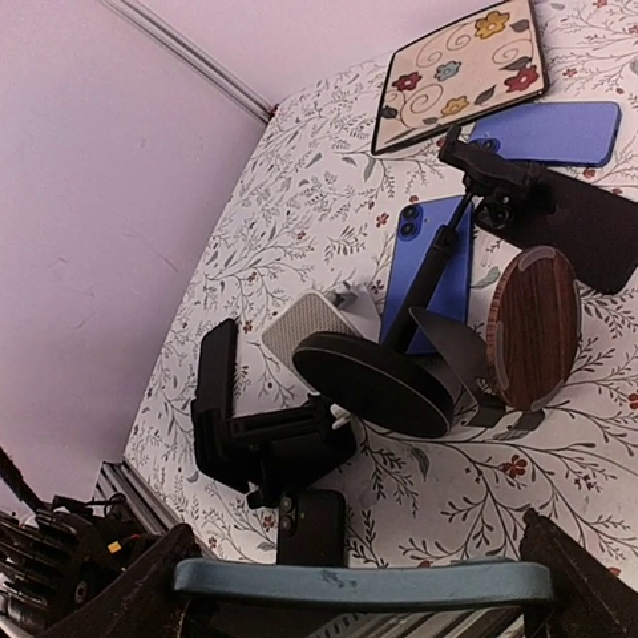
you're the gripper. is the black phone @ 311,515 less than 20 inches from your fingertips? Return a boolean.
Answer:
True
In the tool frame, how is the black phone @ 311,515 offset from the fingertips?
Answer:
Left by 1.4 inches; down by 7.7 inches; forward by 6.8 inches
